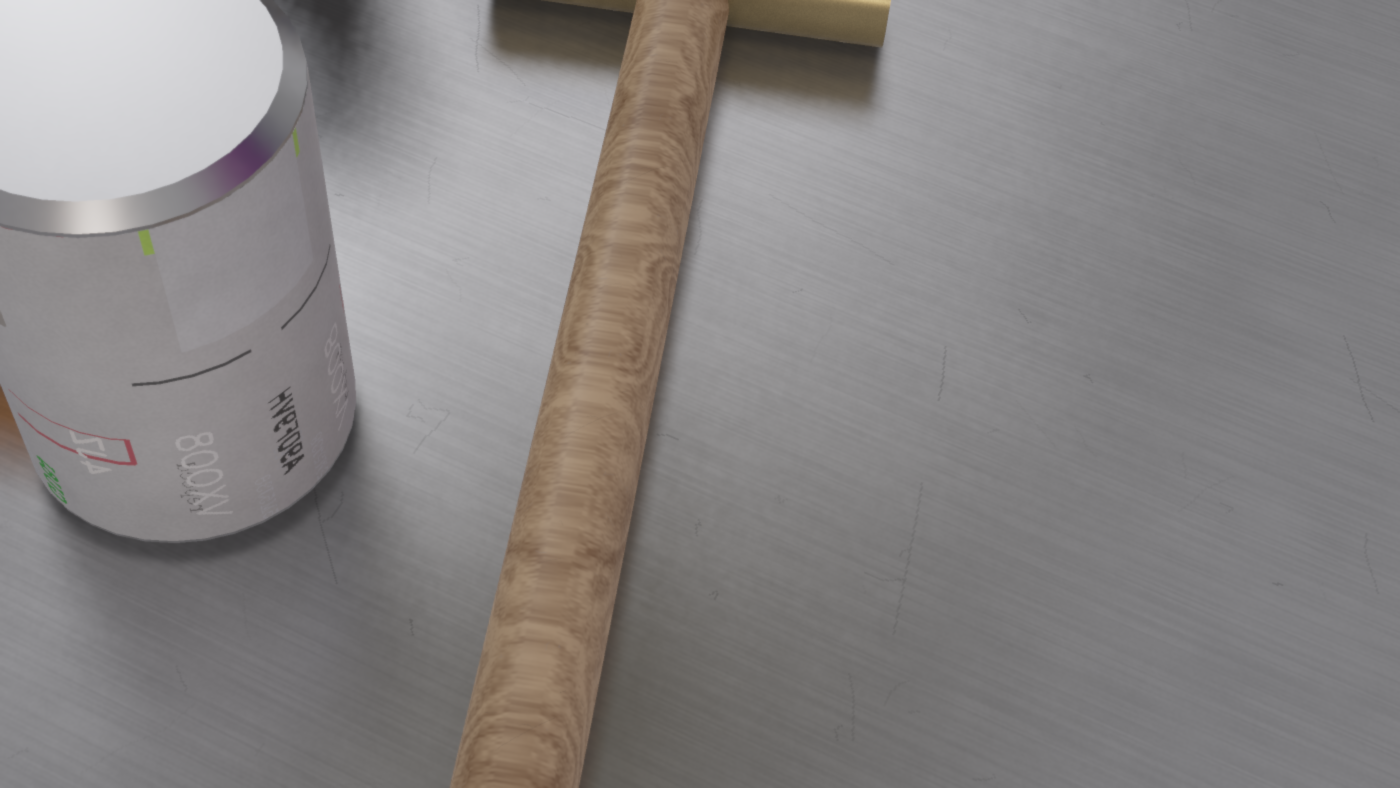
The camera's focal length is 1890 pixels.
What's the range from the camera to the can at <168, 264>, in cm? No need to be exact.
The can at <168, 264> sits 34 centimeters from the camera.
distance camera the spot at <48, 43>
[cm] No need to be exact.
Judging by eye, the spot at <48, 43> is 35 centimeters from the camera.
How far off is the spot at <297, 386> from the spot at <48, 43>, in cm? No need to be exact.
Measured in 3D, the distance from the spot at <48, 43> to the spot at <297, 386> is 8 centimeters.
If I'm looking through this camera, how far away is the spot at <347, 242>, in cm? No need to be exact.
The spot at <347, 242> appears at a camera distance of 47 centimeters.
Seen from the camera, which is farther off, the spot at <326, 158> or the spot at <297, 386>?
Out of the spot at <326, 158> and the spot at <297, 386>, the one further from the camera is the spot at <326, 158>.
Please determine how far apart the spot at <593, 534> and the can at <168, 264> are. [cm] No need to be exact.
Taking depth into account, the spot at <593, 534> and the can at <168, 264> are 11 centimeters apart.
How far is the spot at <355, 376> from me, looking through this camera, in cm? No need to be exact.
The spot at <355, 376> is at a depth of 45 centimeters.
